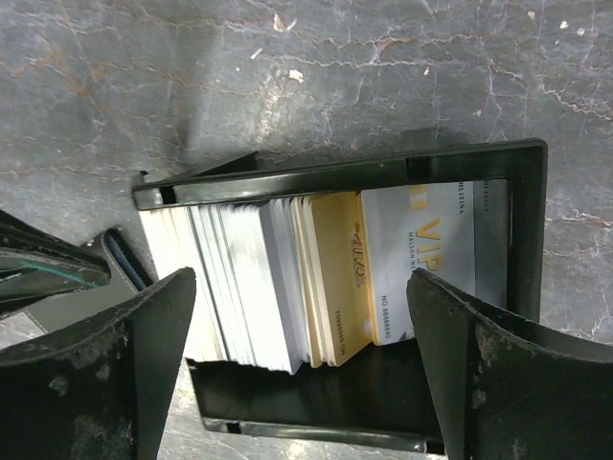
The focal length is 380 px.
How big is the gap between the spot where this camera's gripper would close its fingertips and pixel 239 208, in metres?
0.039

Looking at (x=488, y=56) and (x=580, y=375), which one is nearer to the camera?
(x=580, y=375)

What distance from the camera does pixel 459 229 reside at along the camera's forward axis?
0.186 meters

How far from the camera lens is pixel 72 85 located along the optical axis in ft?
0.738

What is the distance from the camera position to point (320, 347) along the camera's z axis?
0.589 ft

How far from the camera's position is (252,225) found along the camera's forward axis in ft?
0.528

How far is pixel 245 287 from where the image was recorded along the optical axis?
173 millimetres

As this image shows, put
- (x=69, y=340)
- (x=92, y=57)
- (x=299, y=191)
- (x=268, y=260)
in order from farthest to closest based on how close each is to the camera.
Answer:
(x=92, y=57) → (x=268, y=260) → (x=299, y=191) → (x=69, y=340)

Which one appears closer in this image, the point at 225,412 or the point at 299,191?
the point at 299,191

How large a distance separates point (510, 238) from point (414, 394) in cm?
9.0

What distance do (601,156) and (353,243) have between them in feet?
0.384

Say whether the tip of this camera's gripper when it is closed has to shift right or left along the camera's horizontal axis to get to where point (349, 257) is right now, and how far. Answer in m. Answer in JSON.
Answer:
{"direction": "right", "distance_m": 0.023}

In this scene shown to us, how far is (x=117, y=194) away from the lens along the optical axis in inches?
9.60

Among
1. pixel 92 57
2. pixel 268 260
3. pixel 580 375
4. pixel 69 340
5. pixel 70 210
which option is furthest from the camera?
pixel 70 210

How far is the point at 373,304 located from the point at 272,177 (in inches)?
3.61

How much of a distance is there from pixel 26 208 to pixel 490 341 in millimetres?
310

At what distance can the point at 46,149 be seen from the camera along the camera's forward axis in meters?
0.247

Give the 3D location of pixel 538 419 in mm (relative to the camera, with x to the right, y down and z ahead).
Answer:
(43, 34, 68)

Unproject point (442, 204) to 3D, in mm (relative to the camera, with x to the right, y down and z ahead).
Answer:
(66, -13, 181)

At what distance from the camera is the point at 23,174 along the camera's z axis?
26.0 centimetres

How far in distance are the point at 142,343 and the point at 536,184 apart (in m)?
0.119

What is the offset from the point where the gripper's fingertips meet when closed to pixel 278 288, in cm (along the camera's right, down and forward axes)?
(-1.0, 0.8, 1.8)

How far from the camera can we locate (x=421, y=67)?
173 millimetres

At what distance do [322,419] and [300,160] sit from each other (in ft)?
0.419

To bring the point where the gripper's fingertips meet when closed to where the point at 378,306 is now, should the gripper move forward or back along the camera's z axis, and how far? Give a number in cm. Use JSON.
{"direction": "forward", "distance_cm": 3.9}

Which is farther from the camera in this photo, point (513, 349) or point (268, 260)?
point (268, 260)

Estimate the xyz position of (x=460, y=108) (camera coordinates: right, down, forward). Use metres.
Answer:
(0.073, -0.057, 0.175)
